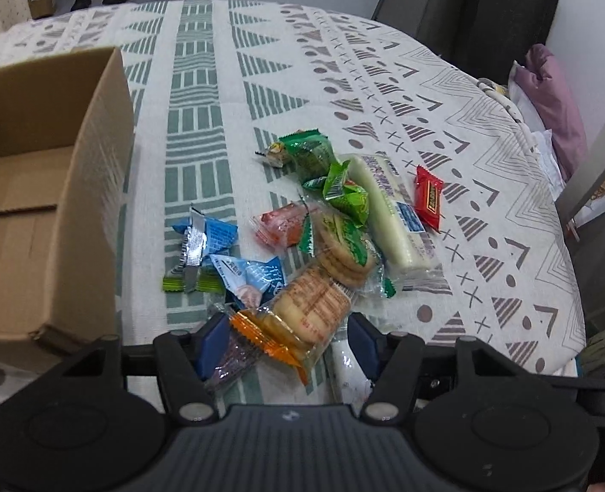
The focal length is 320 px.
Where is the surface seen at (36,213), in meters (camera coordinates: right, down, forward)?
(-0.206, -0.024, 0.180)

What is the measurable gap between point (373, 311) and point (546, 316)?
0.717 ft

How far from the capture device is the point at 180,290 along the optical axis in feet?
0.645

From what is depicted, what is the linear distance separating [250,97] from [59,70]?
0.669ft

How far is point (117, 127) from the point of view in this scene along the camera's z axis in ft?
0.580

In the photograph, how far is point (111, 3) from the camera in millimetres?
1154

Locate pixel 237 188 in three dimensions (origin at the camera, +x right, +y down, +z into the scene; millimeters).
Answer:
(-52, -46, 247)

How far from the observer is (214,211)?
0.230 metres

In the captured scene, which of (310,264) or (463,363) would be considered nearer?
(463,363)

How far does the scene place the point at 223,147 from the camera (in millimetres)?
266

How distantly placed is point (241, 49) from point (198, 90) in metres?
0.122

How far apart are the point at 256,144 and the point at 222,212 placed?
0.086m

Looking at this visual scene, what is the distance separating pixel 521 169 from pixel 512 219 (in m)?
0.098

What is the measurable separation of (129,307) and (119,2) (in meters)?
2.001

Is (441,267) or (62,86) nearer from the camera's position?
(62,86)

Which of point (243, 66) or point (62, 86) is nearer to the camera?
point (62, 86)

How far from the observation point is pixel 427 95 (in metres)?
0.421

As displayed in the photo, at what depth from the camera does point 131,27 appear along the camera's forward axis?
35.7 cm

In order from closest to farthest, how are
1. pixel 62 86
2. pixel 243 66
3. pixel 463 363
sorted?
pixel 463 363 < pixel 62 86 < pixel 243 66

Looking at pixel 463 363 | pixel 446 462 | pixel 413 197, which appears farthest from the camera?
pixel 413 197

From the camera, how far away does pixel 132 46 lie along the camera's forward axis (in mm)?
333

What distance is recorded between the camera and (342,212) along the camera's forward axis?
233mm

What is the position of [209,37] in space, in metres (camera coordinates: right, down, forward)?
(-0.131, -0.301, 0.371)
